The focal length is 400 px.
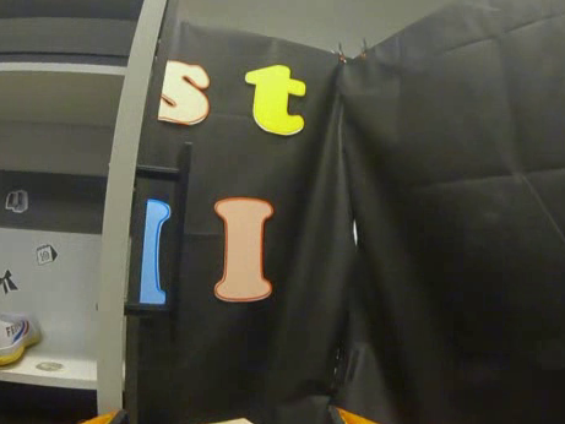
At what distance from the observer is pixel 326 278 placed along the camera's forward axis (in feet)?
3.777

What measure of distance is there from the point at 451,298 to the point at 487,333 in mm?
130

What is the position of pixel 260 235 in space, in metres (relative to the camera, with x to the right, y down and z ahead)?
(-0.063, 0.078, 1.125)

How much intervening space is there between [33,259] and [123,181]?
0.560 m

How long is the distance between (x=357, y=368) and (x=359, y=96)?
3.066 feet

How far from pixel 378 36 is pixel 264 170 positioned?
795 mm

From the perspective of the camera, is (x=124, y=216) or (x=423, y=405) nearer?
(x=124, y=216)

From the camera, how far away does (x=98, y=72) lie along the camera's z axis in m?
0.469

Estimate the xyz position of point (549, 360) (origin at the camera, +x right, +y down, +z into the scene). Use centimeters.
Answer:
(49.3, 27.8, 53.7)

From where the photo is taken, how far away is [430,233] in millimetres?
860

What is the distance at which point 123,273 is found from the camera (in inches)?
8.28

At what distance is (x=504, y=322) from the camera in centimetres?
64.4

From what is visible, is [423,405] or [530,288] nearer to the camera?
[530,288]

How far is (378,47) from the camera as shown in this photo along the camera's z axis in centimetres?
111.2

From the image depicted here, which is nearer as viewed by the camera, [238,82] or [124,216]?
[124,216]

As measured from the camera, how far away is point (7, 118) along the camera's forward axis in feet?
1.971

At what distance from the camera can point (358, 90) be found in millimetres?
1177

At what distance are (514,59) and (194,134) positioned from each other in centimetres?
84.8

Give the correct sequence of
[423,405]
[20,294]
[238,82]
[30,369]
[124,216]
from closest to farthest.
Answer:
1. [124,216]
2. [30,369]
3. [20,294]
4. [423,405]
5. [238,82]

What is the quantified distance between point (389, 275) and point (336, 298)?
0.217 m

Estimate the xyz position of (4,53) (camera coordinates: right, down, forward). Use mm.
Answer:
(-556, -401, 604)

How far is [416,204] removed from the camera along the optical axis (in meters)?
0.909

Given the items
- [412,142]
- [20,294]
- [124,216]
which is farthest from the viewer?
[412,142]
